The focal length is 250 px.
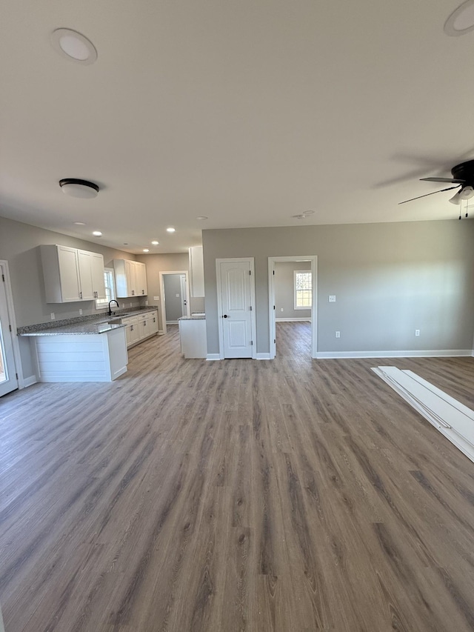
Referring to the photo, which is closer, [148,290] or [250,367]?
[250,367]

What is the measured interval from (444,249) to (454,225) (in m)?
0.48

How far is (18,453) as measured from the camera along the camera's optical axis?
2383 mm

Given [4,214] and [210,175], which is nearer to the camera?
[210,175]

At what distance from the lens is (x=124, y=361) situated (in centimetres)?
479

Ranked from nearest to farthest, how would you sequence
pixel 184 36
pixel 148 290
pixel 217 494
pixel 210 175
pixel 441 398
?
pixel 184 36, pixel 217 494, pixel 210 175, pixel 441 398, pixel 148 290

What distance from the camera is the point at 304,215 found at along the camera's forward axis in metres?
4.18

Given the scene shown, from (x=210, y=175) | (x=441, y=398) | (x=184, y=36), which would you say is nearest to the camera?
(x=184, y=36)

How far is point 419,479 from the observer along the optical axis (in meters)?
1.93

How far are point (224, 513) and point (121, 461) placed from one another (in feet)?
3.60

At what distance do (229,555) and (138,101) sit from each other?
273 centimetres

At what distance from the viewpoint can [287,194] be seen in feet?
10.4

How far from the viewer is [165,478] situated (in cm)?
202

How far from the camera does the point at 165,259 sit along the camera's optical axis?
8234 millimetres

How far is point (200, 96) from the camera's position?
148 cm

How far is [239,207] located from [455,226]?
4421 mm

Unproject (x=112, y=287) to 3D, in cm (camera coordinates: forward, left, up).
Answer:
(692, 349, 79)

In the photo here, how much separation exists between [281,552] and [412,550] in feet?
2.42

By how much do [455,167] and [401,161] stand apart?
27.1 inches

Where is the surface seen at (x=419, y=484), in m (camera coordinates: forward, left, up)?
(1.89, -1.39, -1.28)

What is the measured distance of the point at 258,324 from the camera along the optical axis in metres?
5.19

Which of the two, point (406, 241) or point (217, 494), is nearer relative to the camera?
point (217, 494)

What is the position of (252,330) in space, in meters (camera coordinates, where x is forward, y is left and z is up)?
(5.21, -0.34, -0.30)
